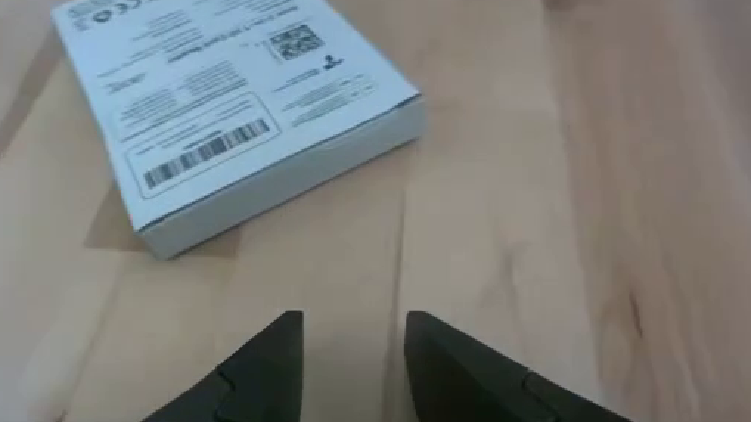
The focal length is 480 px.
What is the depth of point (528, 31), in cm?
16.1
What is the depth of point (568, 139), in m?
0.14
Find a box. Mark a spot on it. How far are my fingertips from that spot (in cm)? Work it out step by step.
Where the fingertips would meet: pixel (357, 327), depth ≈ 10.9 cm
Box: pixel (230, 104), depth ≈ 13.2 cm
Forward = object depth - fingertip depth = 13.2 - 10.9 = 2.3 cm
Right of the fingertips ≈ -3.3 cm
Down from the fingertips ≈ -5.7 cm
Total distance = sqrt(forward^2 + right^2 + down^2) = sqrt(2.3^2 + (-3.3)^2 + (-5.7)^2) = 7.0 cm
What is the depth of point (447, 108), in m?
0.14
